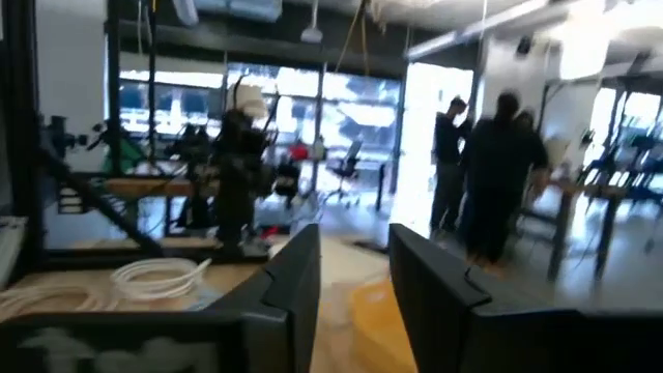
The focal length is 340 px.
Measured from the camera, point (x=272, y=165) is 60.2 cm away.
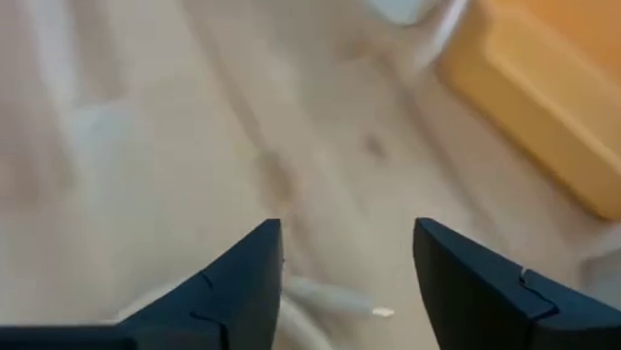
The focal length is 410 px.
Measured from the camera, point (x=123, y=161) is 23.1 cm away.
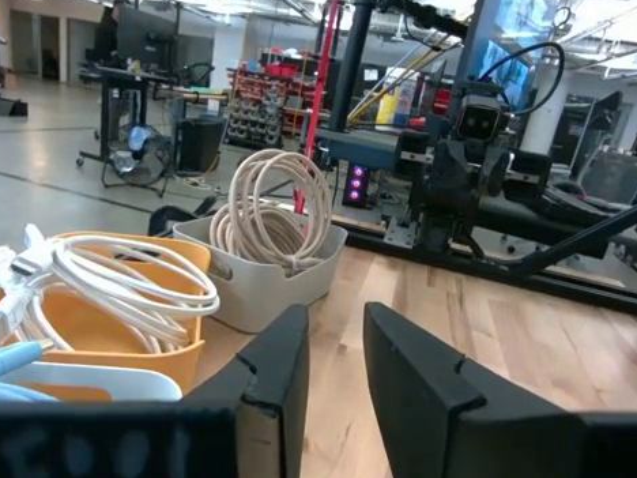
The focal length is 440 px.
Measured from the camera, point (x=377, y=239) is 56.0 cm away.
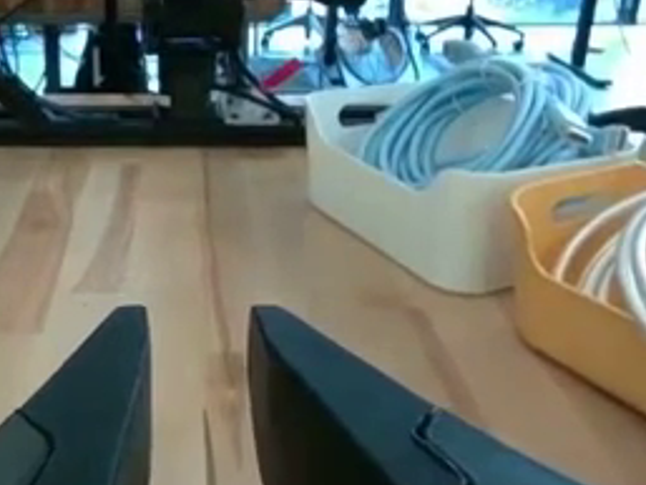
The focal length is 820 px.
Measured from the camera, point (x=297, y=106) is 78.8 cm away.
